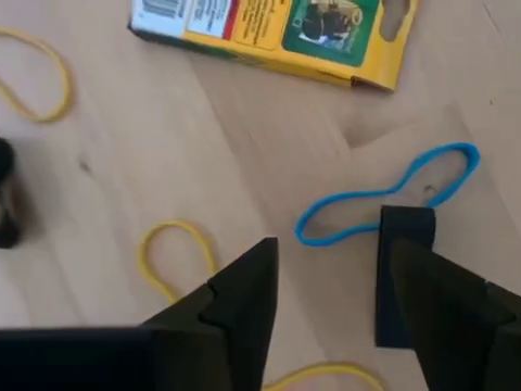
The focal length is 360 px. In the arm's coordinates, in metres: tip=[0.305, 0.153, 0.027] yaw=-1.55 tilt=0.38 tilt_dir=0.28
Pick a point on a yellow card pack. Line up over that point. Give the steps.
Yellow card pack: at (274, 30)
Where the gripper would land: (340, 239)
Offset right in the picture ~ -0.026 m
Offset up in the picture ~ 0.085 m
Picture right, in the arm's axes = (cos(yaw), sin(yaw)) = (cos(-1.55), sin(-1.55)) = (0.021, -1.000)
Picture up, in the arm's axes = (-sin(yaw), cos(yaw)) = (1.000, 0.021)
Move = offset right * picture right + offset up * picture up = -0.026 * (0.021, -1.000) + 0.085 * (1.000, 0.021) = (0.084, 0.028) m
Goal = tip + move = (0.305, 0.153) + (0.084, 0.028) = (0.389, 0.181) m
Length of the move = sqrt(0.084**2 + 0.028**2) = 0.089 m
Already lined up (within 0.02 m)? 0.089 >= 0.02, so no
